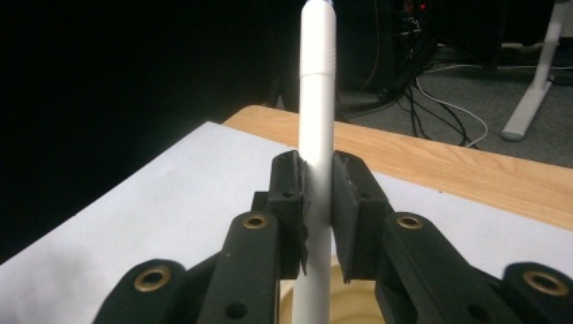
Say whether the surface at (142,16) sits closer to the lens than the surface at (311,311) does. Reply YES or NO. NO.
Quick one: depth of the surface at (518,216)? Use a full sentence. The estimated depth of the surface at (518,216) from the camera is 24.1 cm.
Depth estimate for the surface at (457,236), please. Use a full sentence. The z-distance from the camera to the surface at (457,236) is 24.1 cm.
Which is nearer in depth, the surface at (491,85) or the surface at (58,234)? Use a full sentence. Of the surface at (58,234) and the surface at (491,85), the one nearer the lens is the surface at (58,234).
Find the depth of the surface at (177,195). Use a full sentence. The camera sees the surface at (177,195) at a depth of 38.7 cm.
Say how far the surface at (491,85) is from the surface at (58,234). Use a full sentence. Going straight from the surface at (491,85) to the surface at (58,234) covers 180.3 cm.
